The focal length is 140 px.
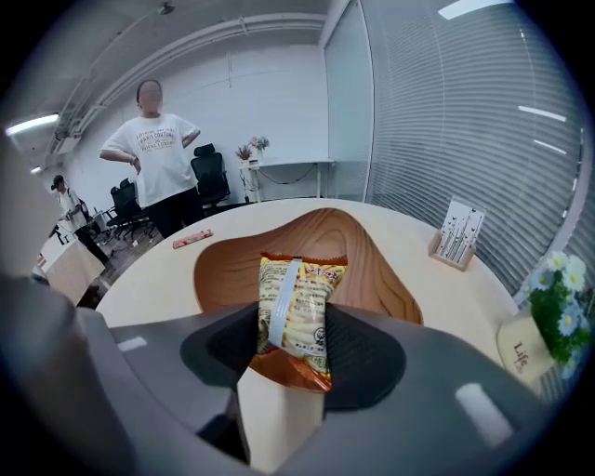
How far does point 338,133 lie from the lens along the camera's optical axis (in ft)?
4.38

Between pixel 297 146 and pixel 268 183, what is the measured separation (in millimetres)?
709

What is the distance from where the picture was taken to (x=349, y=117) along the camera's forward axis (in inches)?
40.91

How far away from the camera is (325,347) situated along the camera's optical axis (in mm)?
77

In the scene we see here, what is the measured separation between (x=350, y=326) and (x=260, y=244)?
196 millimetres

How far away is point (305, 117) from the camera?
62.01 inches

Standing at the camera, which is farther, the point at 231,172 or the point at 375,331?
the point at 231,172

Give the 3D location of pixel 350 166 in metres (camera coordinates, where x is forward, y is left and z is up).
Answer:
(1.225, -0.535, 0.662)

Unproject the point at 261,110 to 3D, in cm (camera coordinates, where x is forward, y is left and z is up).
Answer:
(155.1, 47.1, 175.4)

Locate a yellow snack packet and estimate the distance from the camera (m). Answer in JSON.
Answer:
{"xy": [296, 312], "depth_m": 0.087}

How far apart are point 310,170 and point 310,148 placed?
0.32 metres

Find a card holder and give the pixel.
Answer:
(458, 234)

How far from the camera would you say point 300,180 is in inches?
81.85

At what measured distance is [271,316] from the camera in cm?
8.6

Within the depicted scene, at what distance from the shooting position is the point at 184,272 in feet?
0.82

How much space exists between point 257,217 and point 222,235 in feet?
0.43

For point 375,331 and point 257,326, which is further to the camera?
point 257,326

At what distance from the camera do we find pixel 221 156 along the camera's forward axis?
73.78 inches

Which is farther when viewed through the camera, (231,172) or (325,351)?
(231,172)

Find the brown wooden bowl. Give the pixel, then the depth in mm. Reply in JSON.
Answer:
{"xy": [372, 271], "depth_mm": 177}
